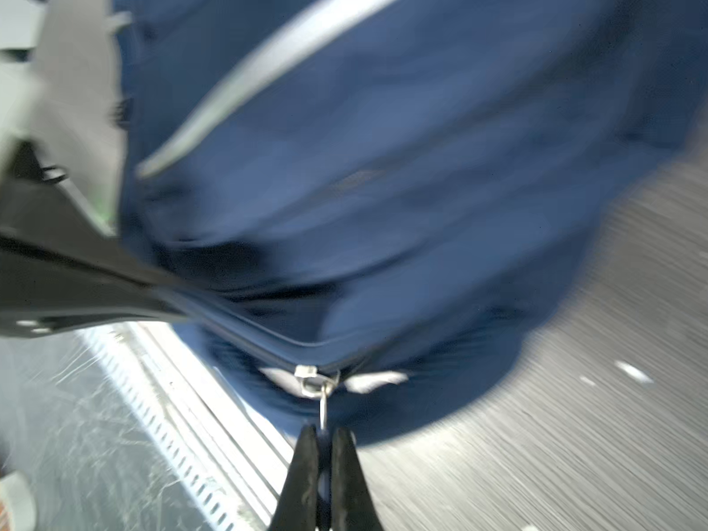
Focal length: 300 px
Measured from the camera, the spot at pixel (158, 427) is 315 millimetres away.
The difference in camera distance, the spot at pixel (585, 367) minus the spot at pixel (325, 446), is 108 millimetres.
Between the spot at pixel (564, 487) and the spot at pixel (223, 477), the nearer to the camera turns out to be the spot at pixel (564, 487).
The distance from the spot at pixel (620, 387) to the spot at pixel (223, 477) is 332 millimetres.
